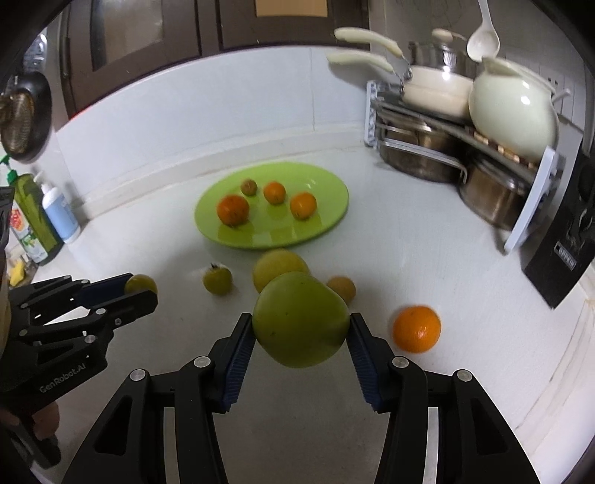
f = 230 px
Suppose the orange near (416, 326) is moved to where the large green fruit near (300, 319) now sits. Which way does it go in the image, right or left?
a) right
b) left
b) left
If the large green fruit near (300, 319) were nudged slightly leftward in the image, would it get farther sideways from the orange near (416, 326)?
a) yes
b) no
a) yes
